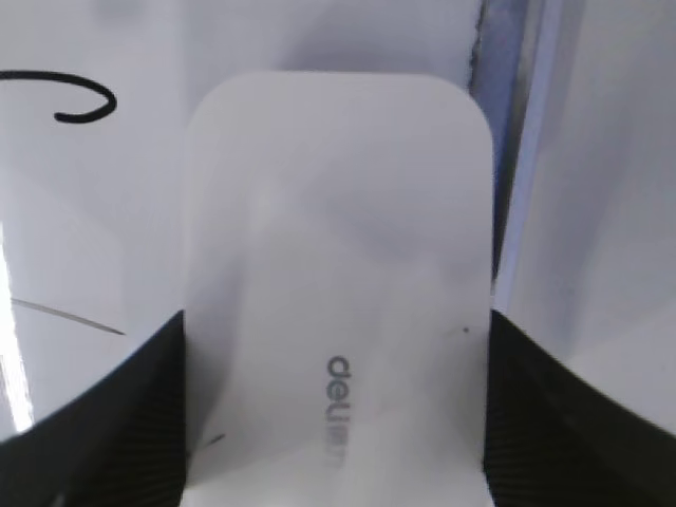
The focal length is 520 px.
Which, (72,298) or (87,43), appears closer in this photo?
(87,43)

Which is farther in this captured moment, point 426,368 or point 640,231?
point 640,231

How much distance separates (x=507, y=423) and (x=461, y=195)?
43 millimetres

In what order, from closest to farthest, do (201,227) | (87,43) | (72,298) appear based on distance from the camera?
(201,227) < (87,43) < (72,298)

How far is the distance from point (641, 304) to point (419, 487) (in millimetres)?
96

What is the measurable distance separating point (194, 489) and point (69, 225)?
0.077 metres

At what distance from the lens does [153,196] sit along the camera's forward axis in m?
0.136

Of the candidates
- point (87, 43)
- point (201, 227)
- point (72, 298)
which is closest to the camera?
point (201, 227)

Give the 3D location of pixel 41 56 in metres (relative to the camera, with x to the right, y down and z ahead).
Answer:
(-0.070, -0.042, 0.123)

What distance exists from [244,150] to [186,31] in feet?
0.133

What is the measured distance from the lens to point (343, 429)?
4.15 inches

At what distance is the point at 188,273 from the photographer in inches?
4.02

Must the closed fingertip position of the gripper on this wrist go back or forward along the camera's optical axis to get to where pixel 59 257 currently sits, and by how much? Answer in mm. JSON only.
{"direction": "forward", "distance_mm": 21}

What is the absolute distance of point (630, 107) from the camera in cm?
13.5

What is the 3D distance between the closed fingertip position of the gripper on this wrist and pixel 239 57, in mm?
71

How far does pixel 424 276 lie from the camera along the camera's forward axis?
10.3 centimetres

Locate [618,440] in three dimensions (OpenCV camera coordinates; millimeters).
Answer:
(37, 28, 70)

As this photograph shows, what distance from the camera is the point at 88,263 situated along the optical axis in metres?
0.143

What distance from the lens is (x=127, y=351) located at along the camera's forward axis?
154mm

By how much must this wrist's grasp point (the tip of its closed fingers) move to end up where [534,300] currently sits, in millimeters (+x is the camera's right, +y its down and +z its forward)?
(60, -5, 36)

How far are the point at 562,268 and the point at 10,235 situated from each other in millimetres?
154

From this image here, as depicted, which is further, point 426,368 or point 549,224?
point 549,224

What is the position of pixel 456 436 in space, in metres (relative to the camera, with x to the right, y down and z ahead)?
(0.023, 0.041, 0.105)

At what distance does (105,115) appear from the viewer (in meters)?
0.128

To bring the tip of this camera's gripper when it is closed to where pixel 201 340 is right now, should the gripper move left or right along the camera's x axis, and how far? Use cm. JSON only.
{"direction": "left", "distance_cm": 2.6}

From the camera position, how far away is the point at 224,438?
0.104 metres

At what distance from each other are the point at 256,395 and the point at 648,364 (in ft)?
0.431
